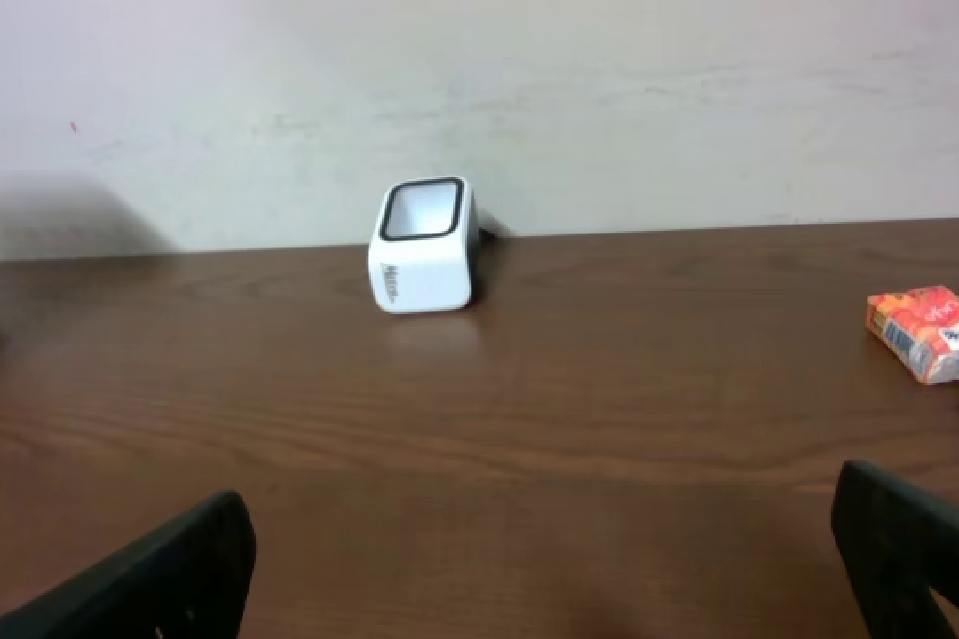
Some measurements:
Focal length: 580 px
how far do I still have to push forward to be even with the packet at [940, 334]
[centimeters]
24.8 cm.

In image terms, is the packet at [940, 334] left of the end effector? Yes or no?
No.

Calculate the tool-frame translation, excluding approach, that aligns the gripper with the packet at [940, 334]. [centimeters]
25.6 cm to the right; 8.6 cm down.

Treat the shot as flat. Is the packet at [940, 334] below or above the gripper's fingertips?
Above.

